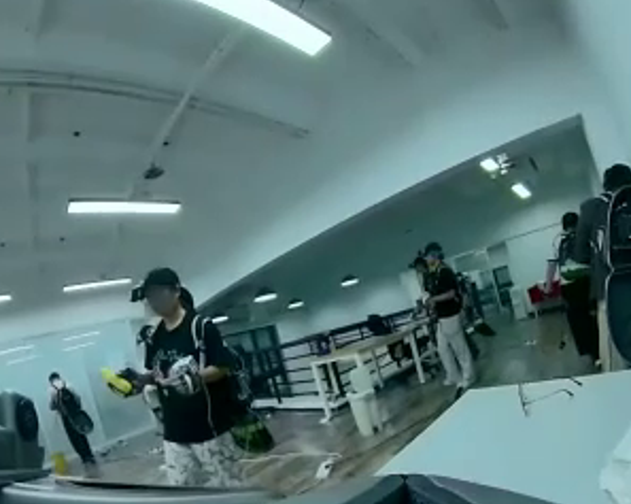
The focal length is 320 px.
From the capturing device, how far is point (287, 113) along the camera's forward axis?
3385mm

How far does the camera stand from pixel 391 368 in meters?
3.985

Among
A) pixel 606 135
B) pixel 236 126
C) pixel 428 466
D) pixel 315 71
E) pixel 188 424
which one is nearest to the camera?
pixel 428 466

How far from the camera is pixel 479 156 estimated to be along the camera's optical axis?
7.630 feet

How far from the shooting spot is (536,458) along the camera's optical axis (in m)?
0.337

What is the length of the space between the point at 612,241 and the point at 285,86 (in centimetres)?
290.0

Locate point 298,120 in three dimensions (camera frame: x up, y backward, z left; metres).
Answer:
(1.404, -3.512, 0.216)

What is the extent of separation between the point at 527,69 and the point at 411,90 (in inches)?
40.94

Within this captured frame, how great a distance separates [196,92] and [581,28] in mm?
2869

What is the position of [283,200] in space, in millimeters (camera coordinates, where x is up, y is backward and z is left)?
(608, -4011, 385)

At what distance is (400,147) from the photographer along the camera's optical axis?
9.330 feet

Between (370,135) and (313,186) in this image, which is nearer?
(370,135)

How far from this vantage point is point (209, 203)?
4.978m

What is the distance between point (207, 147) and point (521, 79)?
3202 millimetres

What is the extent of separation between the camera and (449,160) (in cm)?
248.8

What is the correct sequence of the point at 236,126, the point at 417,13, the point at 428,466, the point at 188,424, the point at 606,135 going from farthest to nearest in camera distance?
the point at 236,126, the point at 417,13, the point at 606,135, the point at 188,424, the point at 428,466

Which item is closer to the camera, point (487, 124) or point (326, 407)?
point (487, 124)

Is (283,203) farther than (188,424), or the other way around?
(283,203)

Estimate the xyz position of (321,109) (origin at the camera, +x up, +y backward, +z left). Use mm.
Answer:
(1498, -3418, -22)

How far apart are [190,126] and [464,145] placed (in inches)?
103.65

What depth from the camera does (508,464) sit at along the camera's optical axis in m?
0.354

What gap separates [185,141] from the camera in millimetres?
3545

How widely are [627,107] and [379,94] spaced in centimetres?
224.3
